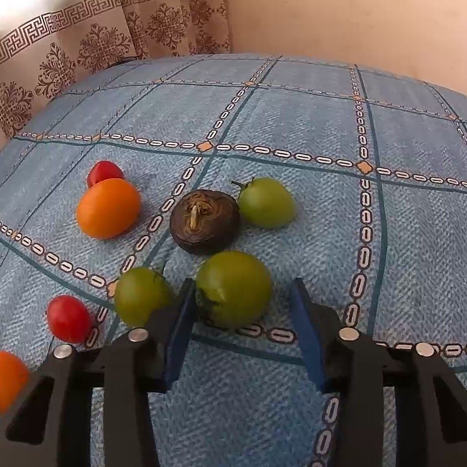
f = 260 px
Query: A puck slides from the smaller green fruit at pixel (x=140, y=294) horizontally toward the right border of the image. Will it go over the image's central vertical line?
Result: yes
Query: In the camera image, which way should you not move to go from the large green fruit at pixel (x=233, y=287) toward the smaller green fruit at pixel (x=140, y=294), left or right?
Result: right
